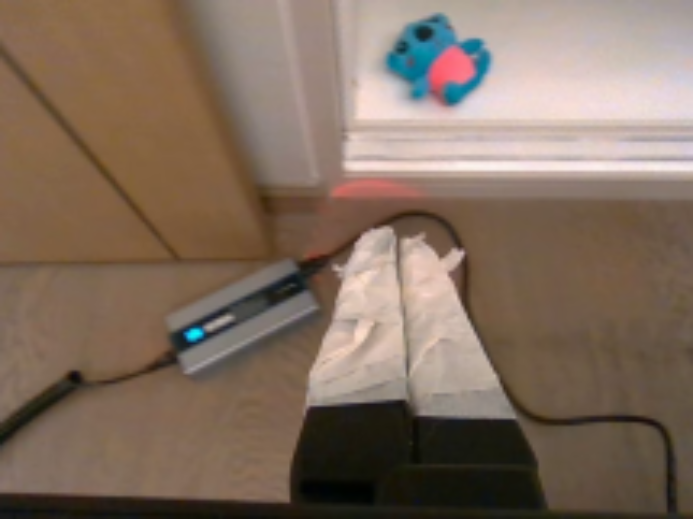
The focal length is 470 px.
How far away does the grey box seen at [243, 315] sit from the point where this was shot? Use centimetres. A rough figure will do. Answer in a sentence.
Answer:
By my estimate, the grey box seen at [243, 315] is 70 centimeters from the camera.
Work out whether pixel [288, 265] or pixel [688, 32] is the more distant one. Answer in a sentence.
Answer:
Seen from the camera, of pixel [288, 265] and pixel [688, 32] the further one is pixel [688, 32].
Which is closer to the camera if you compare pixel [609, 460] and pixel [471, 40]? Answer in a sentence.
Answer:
Of pixel [609, 460] and pixel [471, 40], the shallower in depth is pixel [609, 460].
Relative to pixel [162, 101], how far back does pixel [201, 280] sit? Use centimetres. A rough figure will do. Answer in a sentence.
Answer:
The front-to-back separation from pixel [162, 101] back to pixel [201, 280] is 32 centimeters.
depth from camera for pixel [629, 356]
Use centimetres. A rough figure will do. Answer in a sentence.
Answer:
Pixel [629, 356] sits 71 centimeters from the camera.
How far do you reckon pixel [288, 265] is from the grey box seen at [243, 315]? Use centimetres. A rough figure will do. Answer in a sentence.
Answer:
The Euclidean distance from pixel [288, 265] to the grey box seen at [243, 315] measures 10 centimeters.
